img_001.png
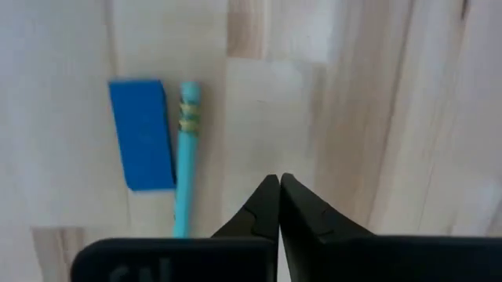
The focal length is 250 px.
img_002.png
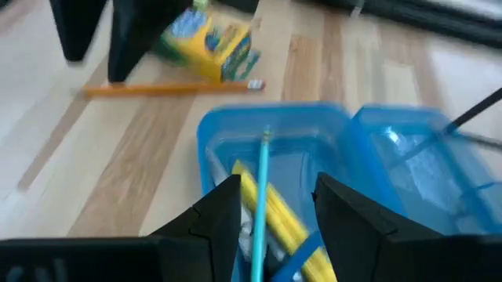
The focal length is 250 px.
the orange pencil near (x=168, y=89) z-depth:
26.1 cm
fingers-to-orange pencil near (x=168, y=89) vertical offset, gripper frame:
up by 1.5 cm
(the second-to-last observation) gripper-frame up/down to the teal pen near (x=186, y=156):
up by 1.2 cm
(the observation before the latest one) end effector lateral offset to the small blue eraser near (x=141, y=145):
left by 5.6 cm
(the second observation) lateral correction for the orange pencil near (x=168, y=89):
left
